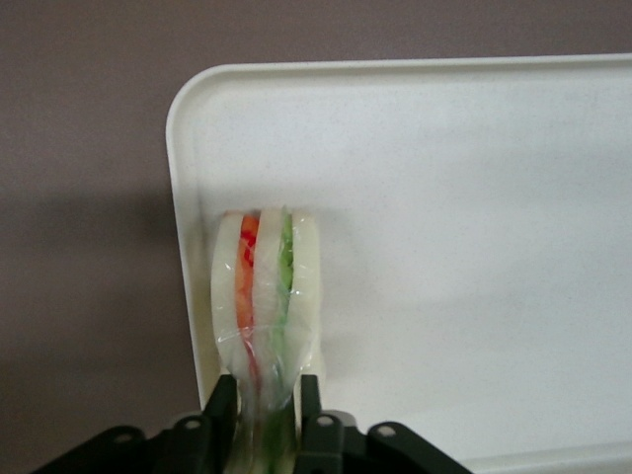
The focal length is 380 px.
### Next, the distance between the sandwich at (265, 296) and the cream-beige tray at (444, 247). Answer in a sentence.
The sandwich at (265, 296) and the cream-beige tray at (444, 247) are 0.117 m apart.

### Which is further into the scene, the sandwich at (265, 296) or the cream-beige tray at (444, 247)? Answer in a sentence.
Comparing the sandwich at (265, 296) with the cream-beige tray at (444, 247), the object at greater depth is the cream-beige tray.

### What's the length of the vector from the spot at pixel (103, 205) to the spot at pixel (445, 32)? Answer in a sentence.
Between the spot at pixel (103, 205) and the spot at pixel (445, 32), the distance is 0.201 m.

